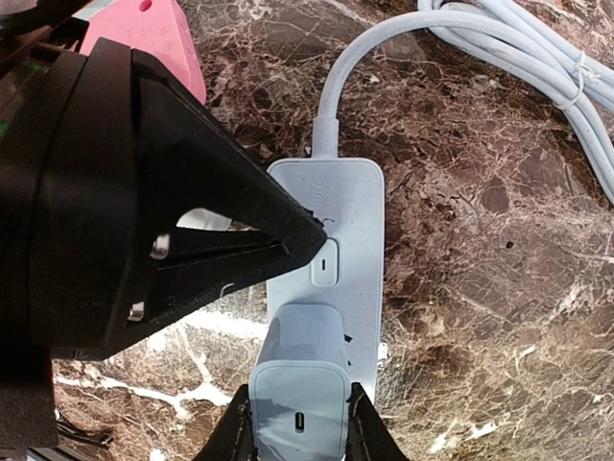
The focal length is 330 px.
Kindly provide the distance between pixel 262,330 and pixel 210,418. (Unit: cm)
6.8 centimeters
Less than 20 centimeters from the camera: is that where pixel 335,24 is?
yes
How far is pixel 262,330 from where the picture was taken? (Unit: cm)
15.4 centimeters
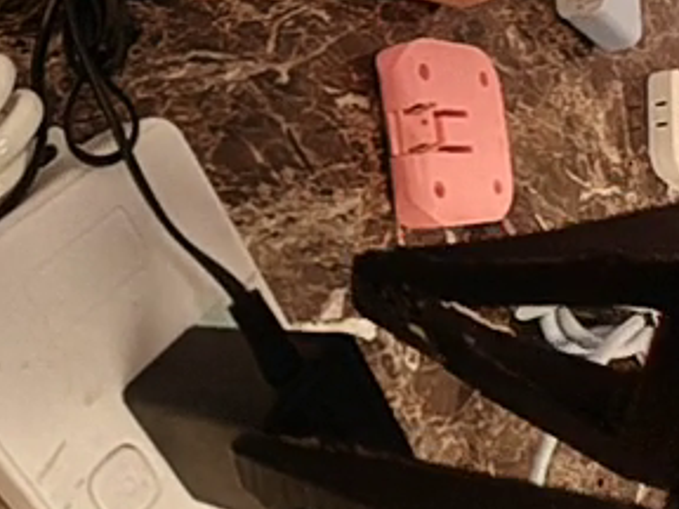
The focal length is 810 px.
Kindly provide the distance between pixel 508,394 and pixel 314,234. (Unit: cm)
10.6 centimeters
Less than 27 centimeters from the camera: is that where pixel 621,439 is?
yes
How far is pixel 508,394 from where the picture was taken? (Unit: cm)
15.9 centimeters
